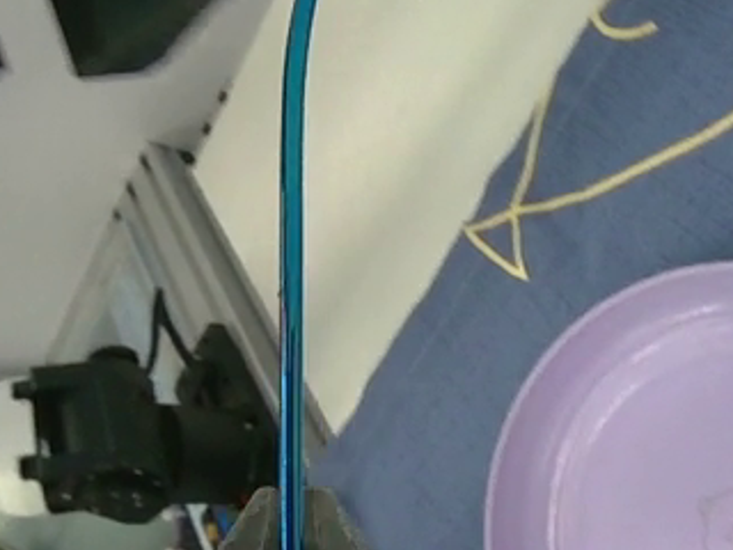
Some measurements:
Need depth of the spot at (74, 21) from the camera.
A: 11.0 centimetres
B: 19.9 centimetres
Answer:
B
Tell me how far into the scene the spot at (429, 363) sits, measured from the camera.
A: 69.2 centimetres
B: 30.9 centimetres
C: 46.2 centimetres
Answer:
C
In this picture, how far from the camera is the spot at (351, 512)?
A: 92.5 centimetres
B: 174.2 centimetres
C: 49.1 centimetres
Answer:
C
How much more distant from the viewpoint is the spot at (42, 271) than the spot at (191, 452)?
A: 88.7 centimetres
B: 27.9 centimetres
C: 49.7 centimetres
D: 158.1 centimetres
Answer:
B
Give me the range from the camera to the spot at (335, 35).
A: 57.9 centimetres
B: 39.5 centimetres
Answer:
A
